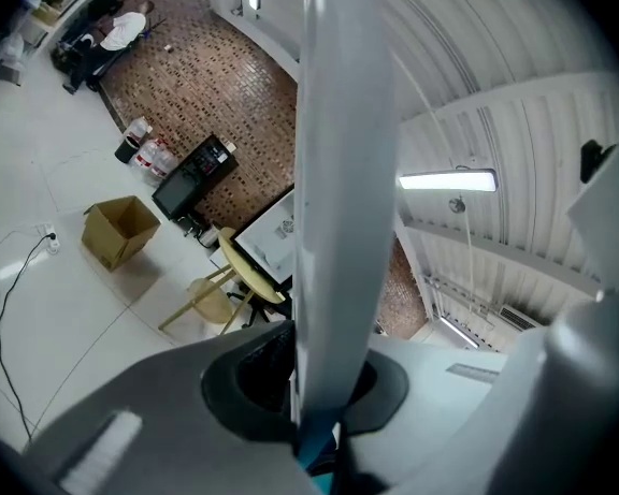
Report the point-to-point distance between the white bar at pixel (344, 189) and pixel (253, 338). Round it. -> 8 cm
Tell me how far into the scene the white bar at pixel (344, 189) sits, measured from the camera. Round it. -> 4 cm
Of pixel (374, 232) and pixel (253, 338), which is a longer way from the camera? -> pixel (253, 338)
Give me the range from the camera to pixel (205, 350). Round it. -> 6 cm
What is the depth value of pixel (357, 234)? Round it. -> 5 cm
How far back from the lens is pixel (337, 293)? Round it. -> 5 cm
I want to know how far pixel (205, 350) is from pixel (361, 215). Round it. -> 9 cm
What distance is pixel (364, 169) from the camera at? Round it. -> 4 cm
